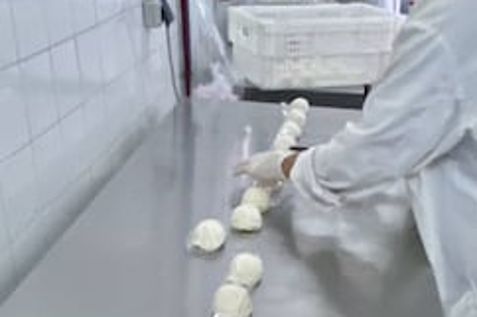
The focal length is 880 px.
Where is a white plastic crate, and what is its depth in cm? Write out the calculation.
Pixel: (312, 44)
Endpoints: (233, 44), (393, 42)
Apparent size = √((393 - 233)² + (44 - 42)²) = 160 px
Actual size ≈ 53.4 cm
Distance from the camera = focal length × actual size / apparent size = 880 × 53.4 / 160 = 293.7 cm
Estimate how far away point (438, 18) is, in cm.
169.5
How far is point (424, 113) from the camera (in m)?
1.731
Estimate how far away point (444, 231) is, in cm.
185.6
